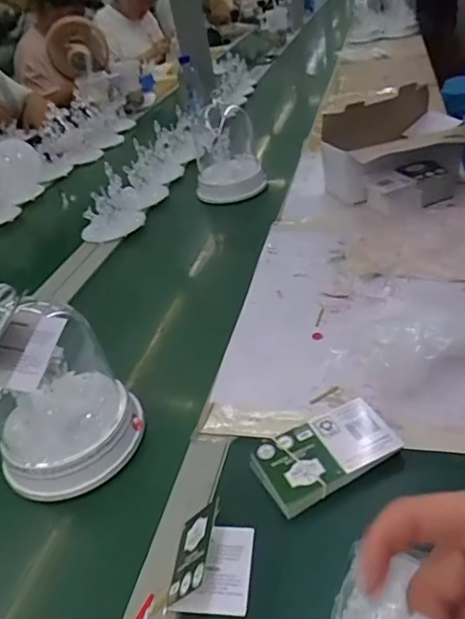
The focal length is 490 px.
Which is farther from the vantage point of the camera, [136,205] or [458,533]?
[136,205]

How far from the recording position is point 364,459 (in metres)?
0.45

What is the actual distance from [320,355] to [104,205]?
55.1 cm

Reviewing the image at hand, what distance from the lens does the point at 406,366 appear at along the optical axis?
0.53 meters

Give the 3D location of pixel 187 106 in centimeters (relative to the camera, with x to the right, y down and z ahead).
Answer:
(-12.3, -55.3, 134.4)

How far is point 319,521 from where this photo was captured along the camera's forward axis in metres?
0.43

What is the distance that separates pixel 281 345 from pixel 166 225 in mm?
527

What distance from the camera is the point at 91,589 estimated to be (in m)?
0.55

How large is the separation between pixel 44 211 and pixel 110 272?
14.56 inches

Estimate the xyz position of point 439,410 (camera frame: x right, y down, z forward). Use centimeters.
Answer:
(21.4, 10.4, 51.2)

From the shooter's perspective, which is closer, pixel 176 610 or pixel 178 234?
pixel 176 610

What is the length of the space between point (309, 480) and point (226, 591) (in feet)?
0.37

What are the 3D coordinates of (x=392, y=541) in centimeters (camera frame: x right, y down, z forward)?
(7.3, 10.6, 22.6)

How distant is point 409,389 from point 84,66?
1632 mm

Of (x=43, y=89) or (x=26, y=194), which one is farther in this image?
(x=43, y=89)

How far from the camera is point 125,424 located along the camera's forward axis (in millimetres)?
536

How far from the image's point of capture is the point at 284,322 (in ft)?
2.20

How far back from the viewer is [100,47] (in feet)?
6.03

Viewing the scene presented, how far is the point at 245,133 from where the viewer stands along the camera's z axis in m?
1.08

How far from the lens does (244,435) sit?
0.52m

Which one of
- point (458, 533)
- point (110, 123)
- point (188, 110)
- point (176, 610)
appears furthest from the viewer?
point (110, 123)

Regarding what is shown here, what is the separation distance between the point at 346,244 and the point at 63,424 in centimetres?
51.3

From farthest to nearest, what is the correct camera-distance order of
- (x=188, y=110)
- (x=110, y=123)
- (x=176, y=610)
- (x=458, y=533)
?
(x=110, y=123) > (x=188, y=110) > (x=176, y=610) > (x=458, y=533)
